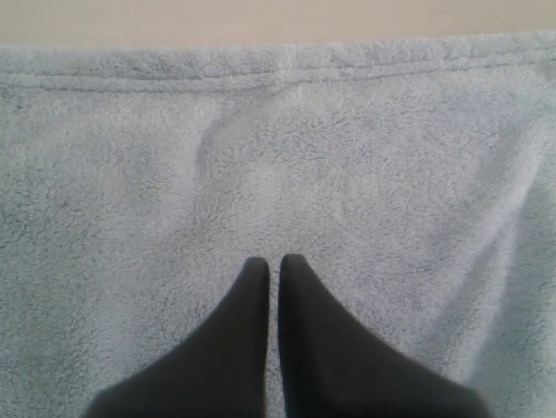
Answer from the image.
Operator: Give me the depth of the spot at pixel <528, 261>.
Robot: Somewhere near 201mm.
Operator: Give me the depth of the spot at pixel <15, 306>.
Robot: Somewhere near 190mm.
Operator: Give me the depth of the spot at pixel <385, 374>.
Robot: Somewhere near 63mm.
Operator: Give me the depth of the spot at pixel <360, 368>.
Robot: Somewhere near 65mm.
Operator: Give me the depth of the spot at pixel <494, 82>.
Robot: Somewhere near 243mm.
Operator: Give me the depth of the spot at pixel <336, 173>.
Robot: Somewhere near 213mm.
